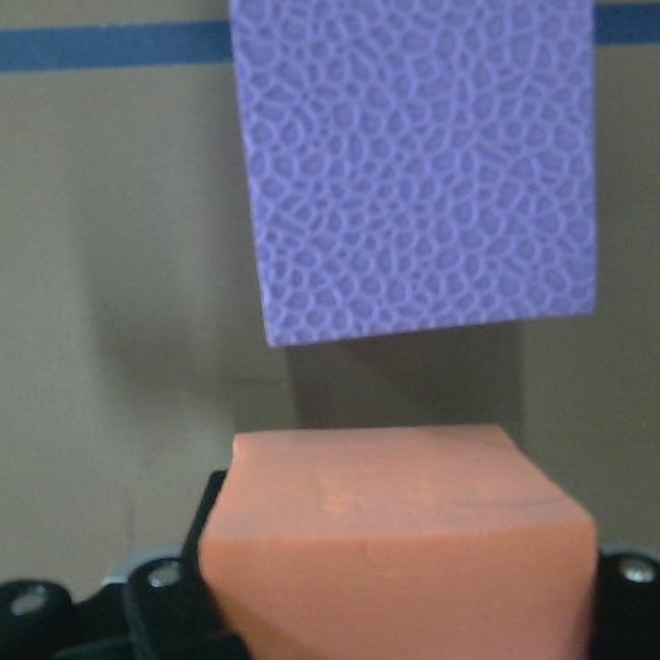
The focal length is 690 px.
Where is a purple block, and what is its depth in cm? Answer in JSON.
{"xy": [420, 157], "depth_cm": 11.1}
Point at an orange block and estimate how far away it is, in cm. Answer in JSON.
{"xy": [398, 560], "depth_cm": 10.7}
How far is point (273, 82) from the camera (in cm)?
10.8
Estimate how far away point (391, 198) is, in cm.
11.2
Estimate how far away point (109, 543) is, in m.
0.174
